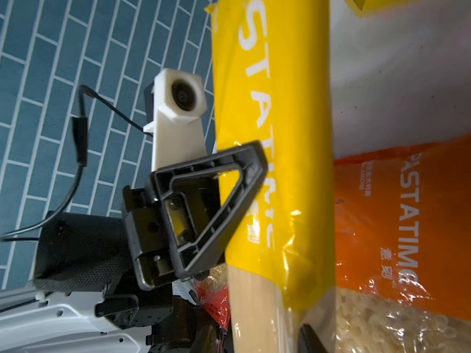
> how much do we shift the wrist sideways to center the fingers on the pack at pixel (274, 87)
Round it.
Around 0.01m to the right.
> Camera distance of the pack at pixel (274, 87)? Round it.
The pack at pixel (274, 87) sits about 0.09m away.
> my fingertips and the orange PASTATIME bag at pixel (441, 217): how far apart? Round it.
It measures 0.20m.
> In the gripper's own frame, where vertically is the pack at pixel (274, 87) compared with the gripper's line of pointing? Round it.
Jog 0.08m up.
